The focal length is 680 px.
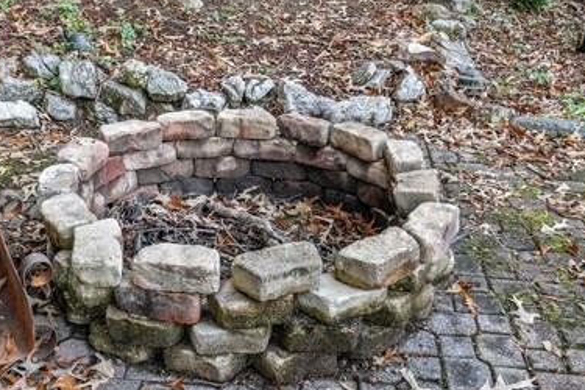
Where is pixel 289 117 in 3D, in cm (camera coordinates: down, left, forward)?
(-49, 2, 442)

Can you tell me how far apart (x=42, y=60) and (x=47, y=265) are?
2812 mm

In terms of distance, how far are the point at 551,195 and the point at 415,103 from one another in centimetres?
144

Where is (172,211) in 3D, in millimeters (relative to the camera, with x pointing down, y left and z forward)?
(101, 740, 4155)

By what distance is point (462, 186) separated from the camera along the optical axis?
4822 mm

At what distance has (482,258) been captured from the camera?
4063mm

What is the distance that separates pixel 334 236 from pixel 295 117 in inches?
32.8

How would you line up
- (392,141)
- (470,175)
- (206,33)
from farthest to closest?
(206,33) > (470,175) > (392,141)

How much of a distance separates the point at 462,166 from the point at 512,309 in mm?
1688

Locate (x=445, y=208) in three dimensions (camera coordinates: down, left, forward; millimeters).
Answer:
(70, -766, 3527)

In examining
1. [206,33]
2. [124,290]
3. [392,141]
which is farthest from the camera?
[206,33]

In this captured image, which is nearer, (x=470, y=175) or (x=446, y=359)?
(x=446, y=359)

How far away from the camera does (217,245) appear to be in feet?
12.4

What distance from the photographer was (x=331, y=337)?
304 centimetres

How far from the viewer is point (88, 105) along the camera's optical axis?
17.5 ft

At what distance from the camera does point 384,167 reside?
409 cm

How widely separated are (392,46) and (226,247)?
127 inches

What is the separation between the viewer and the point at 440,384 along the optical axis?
309 centimetres

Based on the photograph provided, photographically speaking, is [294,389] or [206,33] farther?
[206,33]

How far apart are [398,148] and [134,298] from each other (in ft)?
5.95

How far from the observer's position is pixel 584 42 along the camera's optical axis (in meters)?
7.49

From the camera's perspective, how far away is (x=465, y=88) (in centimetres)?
600

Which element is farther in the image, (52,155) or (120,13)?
(120,13)
